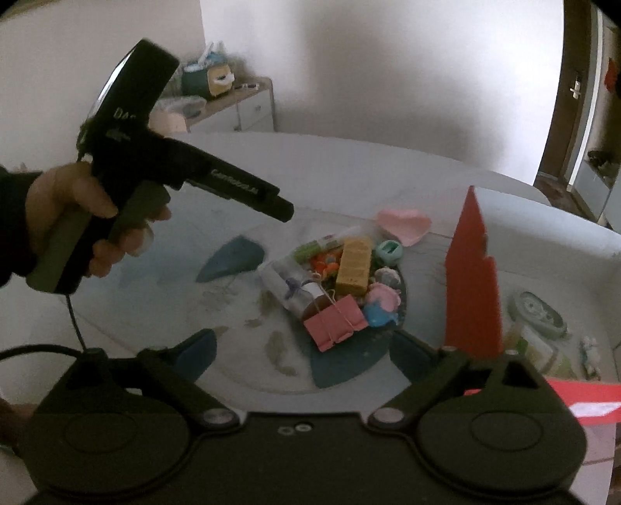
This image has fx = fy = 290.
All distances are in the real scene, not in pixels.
distance between the spot at x=485, y=172 and the spot at x=454, y=327: 0.412 metres.
the spot at x=193, y=242 camera range: 0.357 metres.
the spot at x=396, y=273 to the spot at x=193, y=242 dist: 0.253 metres.
